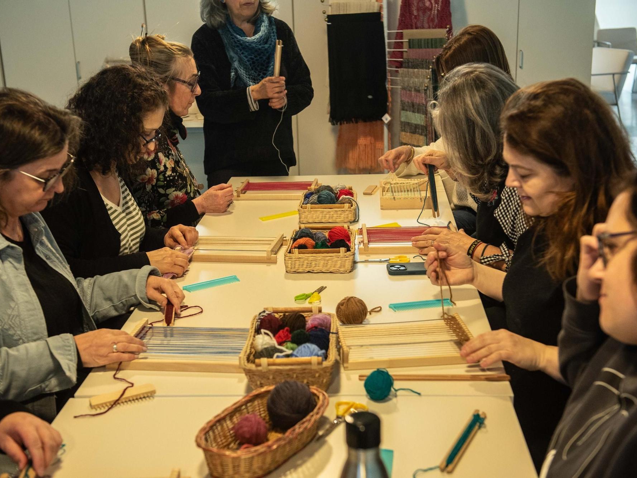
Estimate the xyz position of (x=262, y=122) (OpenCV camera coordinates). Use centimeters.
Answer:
(-31, -64, 356)

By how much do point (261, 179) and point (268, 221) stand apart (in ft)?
2.51

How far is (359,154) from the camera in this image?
199 inches

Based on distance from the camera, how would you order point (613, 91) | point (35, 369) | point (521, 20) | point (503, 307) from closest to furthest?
point (35, 369) < point (503, 307) < point (521, 20) < point (613, 91)

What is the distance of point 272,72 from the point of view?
3.63 metres

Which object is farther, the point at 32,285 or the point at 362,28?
the point at 362,28

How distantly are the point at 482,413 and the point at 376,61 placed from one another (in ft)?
12.7

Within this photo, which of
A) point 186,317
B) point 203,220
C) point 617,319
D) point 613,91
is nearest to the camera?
point 617,319

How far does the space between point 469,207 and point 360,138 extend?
216 centimetres

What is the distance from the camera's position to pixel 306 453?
1206 mm

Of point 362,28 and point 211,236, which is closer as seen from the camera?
point 211,236

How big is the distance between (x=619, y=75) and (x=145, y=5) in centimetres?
575

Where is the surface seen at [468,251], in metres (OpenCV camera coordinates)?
(0.50, 0.04, 2.12)

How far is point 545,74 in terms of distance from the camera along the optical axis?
4.84m

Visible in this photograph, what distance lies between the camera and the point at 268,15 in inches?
141

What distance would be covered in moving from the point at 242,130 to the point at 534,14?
2.52m

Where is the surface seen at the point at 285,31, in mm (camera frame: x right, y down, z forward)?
(-188, -1179, 3652)

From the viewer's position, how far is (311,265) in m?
2.06

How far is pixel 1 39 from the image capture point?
15.9 ft

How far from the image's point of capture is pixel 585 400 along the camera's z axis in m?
1.07

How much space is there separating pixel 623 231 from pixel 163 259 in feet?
4.98

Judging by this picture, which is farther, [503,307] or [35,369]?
[503,307]

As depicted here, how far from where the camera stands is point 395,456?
119 centimetres
